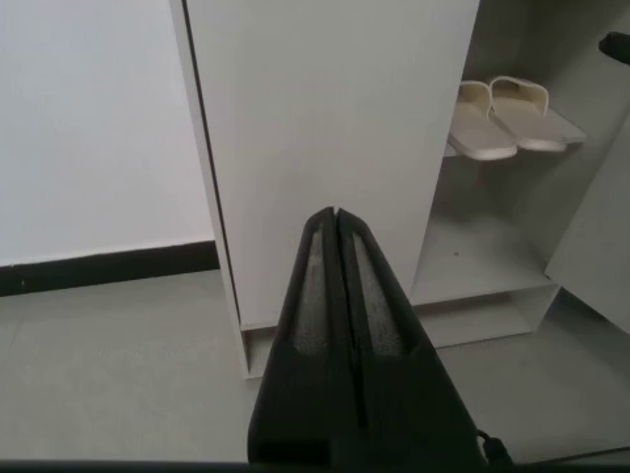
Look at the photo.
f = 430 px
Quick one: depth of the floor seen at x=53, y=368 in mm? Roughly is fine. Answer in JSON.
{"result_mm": 712}
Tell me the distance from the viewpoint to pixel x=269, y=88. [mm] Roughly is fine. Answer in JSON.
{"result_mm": 378}
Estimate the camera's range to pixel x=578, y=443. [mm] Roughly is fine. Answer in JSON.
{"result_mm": 648}
